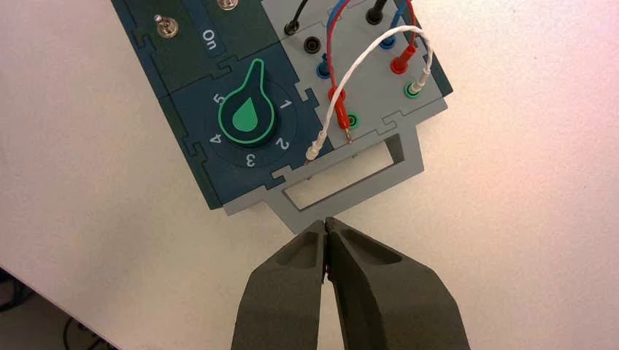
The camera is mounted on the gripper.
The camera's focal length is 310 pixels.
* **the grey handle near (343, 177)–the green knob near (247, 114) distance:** 0.142 meters
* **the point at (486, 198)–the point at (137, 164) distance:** 0.377 meters
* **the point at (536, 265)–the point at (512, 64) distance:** 0.221 meters
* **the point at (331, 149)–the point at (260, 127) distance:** 0.059 meters
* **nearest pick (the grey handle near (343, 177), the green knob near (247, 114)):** the green knob
